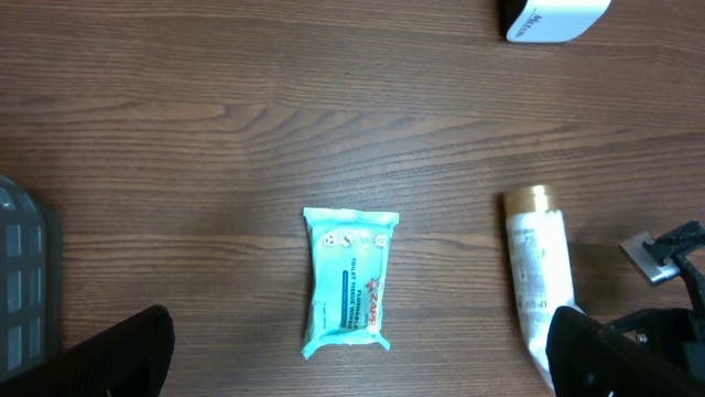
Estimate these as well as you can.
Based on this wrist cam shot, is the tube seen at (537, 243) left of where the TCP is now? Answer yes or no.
No.
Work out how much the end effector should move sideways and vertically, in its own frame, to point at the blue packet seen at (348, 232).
Left 0.5 cm, down 9.4 cm.
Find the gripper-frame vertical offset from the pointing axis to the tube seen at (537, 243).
Down 10.5 cm.
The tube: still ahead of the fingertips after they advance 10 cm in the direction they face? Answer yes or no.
Yes.
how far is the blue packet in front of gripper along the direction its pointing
20.4 cm.
